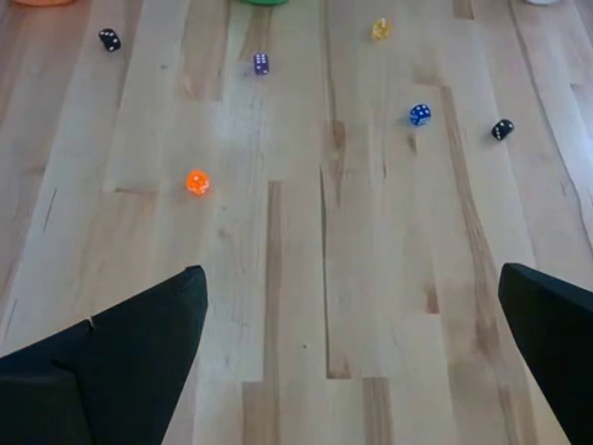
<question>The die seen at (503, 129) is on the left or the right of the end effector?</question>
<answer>Right</answer>
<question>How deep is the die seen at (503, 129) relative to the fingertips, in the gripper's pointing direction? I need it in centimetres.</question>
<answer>Around 28cm</answer>
